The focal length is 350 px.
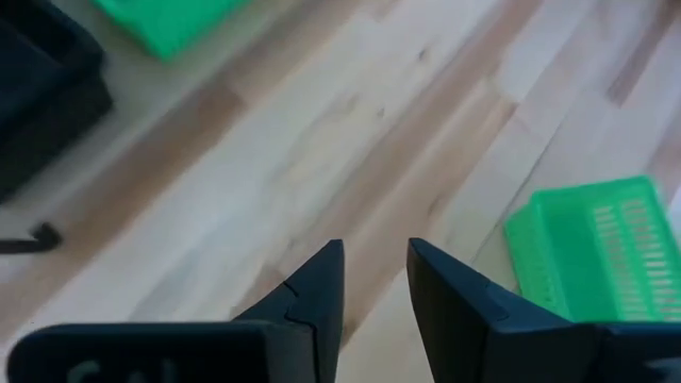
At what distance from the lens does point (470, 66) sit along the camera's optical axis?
331mm

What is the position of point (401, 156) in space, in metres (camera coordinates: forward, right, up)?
(0.296, 0.050, 0.033)

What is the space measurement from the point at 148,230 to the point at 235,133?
96mm

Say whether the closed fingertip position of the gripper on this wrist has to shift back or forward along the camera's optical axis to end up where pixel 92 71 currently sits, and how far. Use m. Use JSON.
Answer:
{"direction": "forward", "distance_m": 0.055}

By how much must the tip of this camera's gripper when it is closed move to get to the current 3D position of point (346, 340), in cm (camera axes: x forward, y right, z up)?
(14.4, -0.8, -8.8)

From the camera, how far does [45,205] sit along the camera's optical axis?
200 mm

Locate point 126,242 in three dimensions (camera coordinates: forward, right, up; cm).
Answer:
(24.1, -15.4, -3.3)

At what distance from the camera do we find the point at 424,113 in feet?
1.02

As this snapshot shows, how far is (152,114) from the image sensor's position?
0.734 feet

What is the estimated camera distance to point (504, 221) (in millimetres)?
299

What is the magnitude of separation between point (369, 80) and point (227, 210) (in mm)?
166

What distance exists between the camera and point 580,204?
0.30m

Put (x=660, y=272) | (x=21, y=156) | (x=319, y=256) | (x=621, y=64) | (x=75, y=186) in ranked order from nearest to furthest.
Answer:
(x=319, y=256)
(x=21, y=156)
(x=75, y=186)
(x=660, y=272)
(x=621, y=64)

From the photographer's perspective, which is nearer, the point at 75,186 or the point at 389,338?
the point at 75,186

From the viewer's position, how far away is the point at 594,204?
0.30m

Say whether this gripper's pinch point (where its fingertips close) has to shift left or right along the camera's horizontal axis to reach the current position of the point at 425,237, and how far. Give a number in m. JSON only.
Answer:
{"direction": "right", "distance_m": 0.057}

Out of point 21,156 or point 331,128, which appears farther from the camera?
point 331,128

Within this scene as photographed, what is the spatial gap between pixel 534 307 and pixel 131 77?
255 millimetres

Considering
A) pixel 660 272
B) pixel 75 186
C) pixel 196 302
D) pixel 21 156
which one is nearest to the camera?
pixel 21 156

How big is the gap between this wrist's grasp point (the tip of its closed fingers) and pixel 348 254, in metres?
0.16

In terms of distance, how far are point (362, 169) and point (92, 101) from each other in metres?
0.18

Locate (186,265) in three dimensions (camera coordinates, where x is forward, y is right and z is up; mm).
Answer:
(245, -112, -50)

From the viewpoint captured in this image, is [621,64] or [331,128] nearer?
[331,128]

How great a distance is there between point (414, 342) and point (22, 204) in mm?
269

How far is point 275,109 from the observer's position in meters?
0.28

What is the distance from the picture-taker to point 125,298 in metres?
0.23

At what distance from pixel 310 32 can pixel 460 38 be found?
0.485ft
